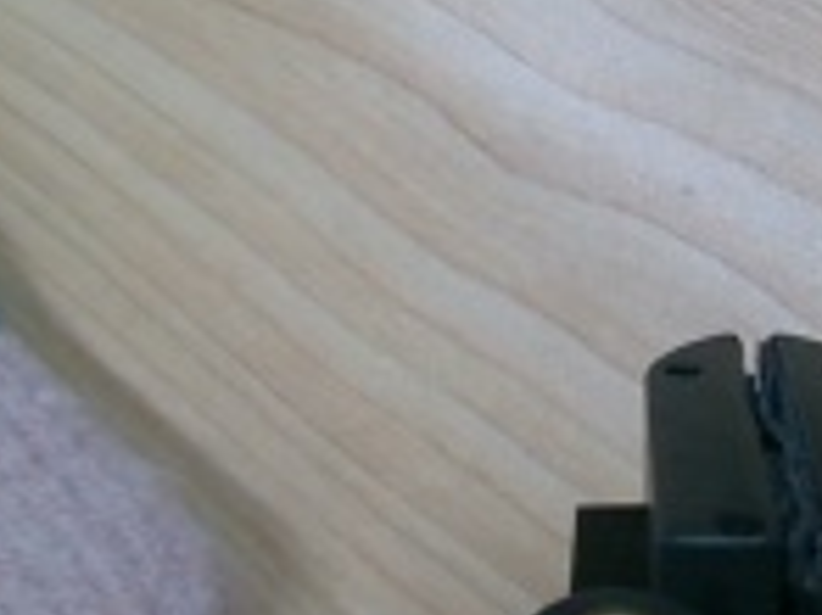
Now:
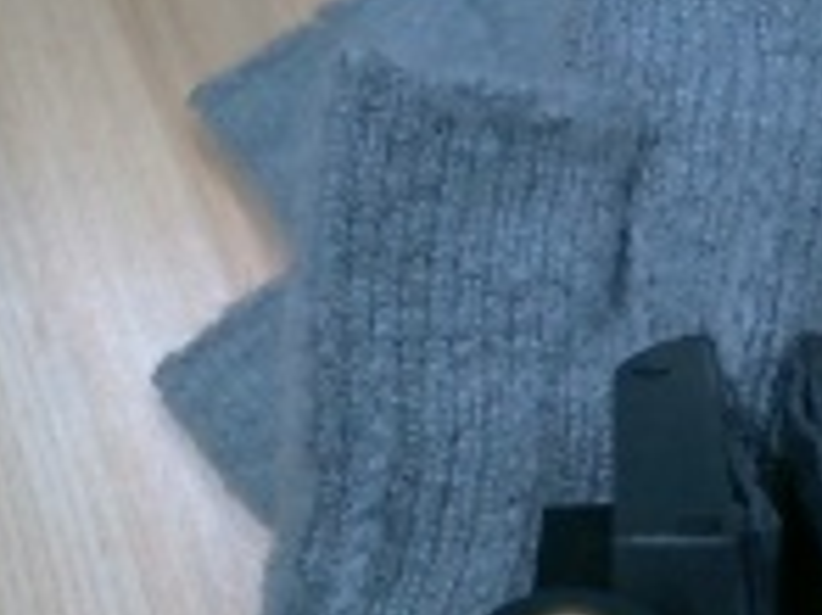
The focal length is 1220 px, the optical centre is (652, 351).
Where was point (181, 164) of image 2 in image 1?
out of view
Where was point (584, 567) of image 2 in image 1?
on the gripper
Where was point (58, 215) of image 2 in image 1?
out of view
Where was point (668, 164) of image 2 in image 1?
out of view
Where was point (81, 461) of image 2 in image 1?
out of view
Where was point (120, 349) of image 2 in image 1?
out of view
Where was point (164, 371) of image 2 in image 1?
out of view
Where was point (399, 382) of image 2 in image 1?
out of view
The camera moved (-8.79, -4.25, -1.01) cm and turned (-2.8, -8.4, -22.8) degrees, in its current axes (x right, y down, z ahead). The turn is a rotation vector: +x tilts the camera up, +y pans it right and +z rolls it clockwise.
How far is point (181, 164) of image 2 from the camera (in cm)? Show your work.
In image 1: out of view, so can't triangulate
Depth ~ 20.0 cm
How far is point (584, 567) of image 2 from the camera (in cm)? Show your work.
In image 1: it moves with the camera, so can't triangulate
Depth ~ 8.4 cm
